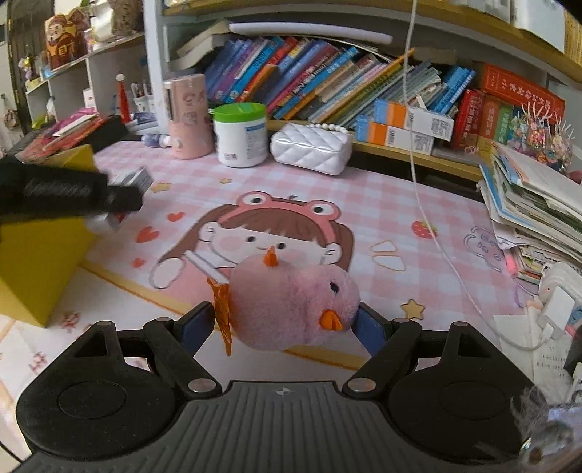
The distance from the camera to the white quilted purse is 0.405 m.
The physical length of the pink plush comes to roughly 0.061 m.
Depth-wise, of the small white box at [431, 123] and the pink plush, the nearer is the pink plush.
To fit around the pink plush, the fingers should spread 0.040 m.
